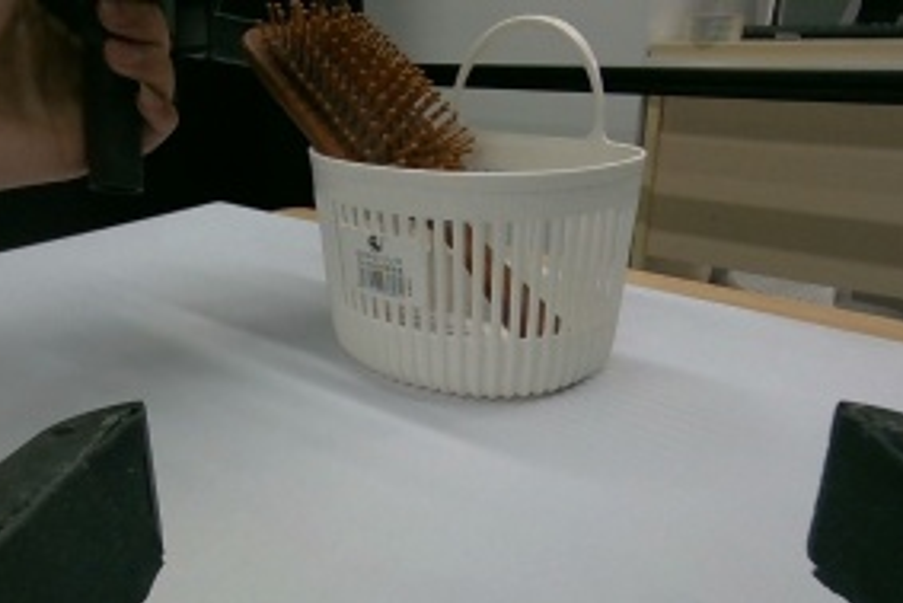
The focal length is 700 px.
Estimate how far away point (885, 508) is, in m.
0.078
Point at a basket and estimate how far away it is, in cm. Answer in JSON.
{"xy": [473, 256], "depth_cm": 28.1}
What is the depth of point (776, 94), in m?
0.979
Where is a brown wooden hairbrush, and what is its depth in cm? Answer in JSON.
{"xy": [362, 103], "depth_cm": 34.3}
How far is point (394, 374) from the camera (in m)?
0.327
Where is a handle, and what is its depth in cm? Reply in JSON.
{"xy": [598, 81], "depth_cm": 32.4}
